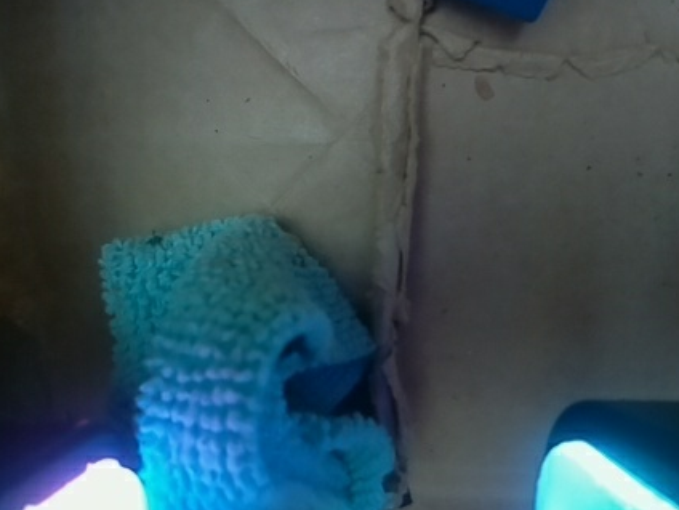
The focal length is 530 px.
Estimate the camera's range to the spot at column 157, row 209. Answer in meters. Approx. 0.106 m
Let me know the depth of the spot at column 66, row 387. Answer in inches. Approx. 4.6 in
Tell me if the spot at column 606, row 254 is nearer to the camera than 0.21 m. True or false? True
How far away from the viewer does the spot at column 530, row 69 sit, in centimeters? Approx. 9.7 cm
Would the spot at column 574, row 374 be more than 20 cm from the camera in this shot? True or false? False
